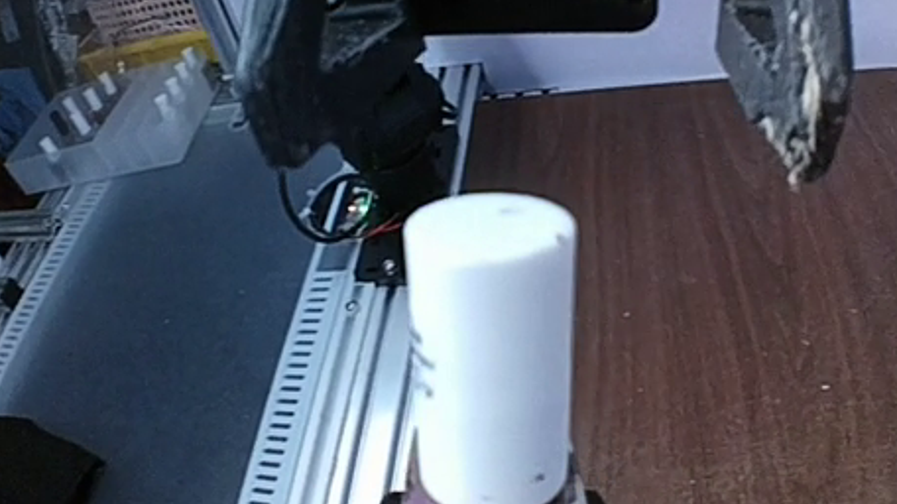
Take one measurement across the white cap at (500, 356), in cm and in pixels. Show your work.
Real span: about 1.5 cm
Opposite edges: (414, 356), (571, 356)
Span in the image = 571 - 414 = 157 px
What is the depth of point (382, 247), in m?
0.573
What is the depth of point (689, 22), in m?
0.679
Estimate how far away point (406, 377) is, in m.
0.489
